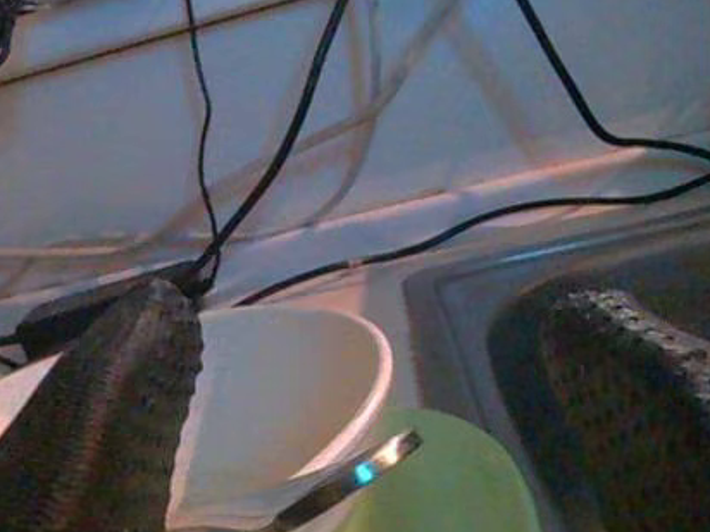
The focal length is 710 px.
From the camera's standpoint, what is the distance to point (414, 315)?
0.413 meters

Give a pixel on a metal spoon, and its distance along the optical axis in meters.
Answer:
[331,489], 0.126 meters

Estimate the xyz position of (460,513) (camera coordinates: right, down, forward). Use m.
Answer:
(0.032, 0.076, 0.214)

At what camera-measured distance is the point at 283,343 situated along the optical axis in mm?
238

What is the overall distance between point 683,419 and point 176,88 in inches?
18.52

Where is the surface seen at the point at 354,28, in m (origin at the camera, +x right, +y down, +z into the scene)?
(-0.001, -0.164, 0.480)

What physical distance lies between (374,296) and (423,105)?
0.483 ft

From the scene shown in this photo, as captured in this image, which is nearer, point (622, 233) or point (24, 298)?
point (622, 233)

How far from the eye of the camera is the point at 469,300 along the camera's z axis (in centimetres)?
41.6

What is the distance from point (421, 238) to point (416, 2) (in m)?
0.165

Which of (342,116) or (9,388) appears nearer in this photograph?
(9,388)

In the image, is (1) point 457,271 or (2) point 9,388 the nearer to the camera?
(2) point 9,388

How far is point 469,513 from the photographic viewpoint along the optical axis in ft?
0.697

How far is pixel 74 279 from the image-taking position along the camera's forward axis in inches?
20.96

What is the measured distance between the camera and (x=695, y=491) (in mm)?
70

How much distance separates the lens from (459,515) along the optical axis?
0.699 feet

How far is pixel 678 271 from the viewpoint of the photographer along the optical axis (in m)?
0.434

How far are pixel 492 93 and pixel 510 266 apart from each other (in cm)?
13.2
